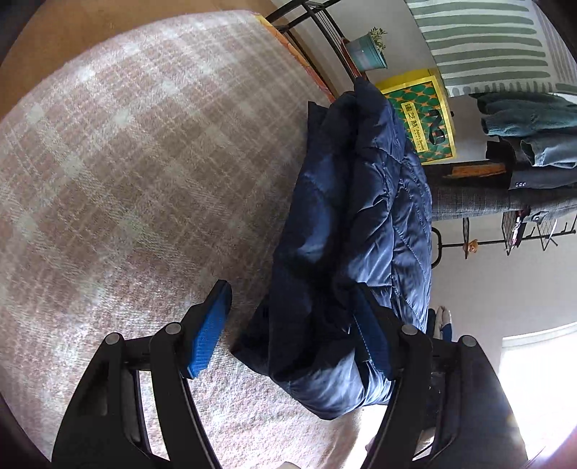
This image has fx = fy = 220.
Operator: Which lies at the greater depth: the point at (380, 328) or the point at (196, 189)?
Robot: the point at (196, 189)
Operator: For this image, determine the depth of the point at (294, 258).
Robot: about 12.2 centimetres
Operator: If I'm looking through this camera, how far away is the point at (131, 307)?
Robot: about 8.5 centimetres
Operator: What's the z-distance of the point at (370, 52) from the camera?
Robot: about 51.8 centimetres
Operator: Find which of the point at (213, 236) and the point at (406, 103) lies farther from the camera.
Robot: the point at (406, 103)
Operator: The point at (406, 103) to the point at (370, 52), how far?
Robot: about 21.1 centimetres
